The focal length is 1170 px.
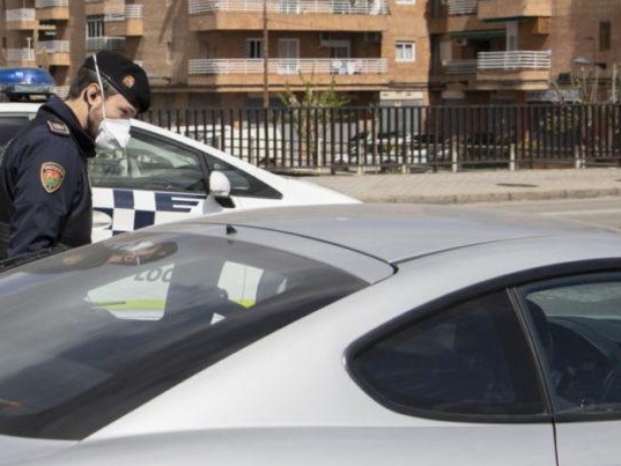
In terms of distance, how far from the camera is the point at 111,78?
14.9ft

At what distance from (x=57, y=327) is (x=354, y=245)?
77cm

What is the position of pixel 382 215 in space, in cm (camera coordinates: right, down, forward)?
(21, -5, 343)

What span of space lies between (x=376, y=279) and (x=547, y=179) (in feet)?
68.7

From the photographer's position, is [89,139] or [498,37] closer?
[89,139]

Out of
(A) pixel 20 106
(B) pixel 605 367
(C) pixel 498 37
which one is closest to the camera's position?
(B) pixel 605 367

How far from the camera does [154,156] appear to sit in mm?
7238

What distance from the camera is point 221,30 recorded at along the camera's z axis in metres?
59.2

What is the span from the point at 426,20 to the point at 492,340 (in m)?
64.0

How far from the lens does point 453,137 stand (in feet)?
80.0

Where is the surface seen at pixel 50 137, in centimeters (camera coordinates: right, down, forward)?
(-96, -36, 426)

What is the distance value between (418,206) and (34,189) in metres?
1.40

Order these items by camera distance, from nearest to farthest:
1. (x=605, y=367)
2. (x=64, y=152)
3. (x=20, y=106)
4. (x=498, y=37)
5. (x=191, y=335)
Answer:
1. (x=191, y=335)
2. (x=605, y=367)
3. (x=64, y=152)
4. (x=20, y=106)
5. (x=498, y=37)

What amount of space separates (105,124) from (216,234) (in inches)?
73.3

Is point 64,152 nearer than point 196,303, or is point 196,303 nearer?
point 196,303

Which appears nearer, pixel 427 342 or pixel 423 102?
pixel 427 342

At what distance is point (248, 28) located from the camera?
2302 inches

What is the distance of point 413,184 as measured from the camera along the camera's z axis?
21.6 metres

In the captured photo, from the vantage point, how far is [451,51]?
6418 centimetres

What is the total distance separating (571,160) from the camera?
2614 centimetres

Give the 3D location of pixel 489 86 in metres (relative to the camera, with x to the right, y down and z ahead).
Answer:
(8.36, -6.89, 56.00)

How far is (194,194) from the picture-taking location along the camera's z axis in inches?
284

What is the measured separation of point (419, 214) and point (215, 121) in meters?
17.4
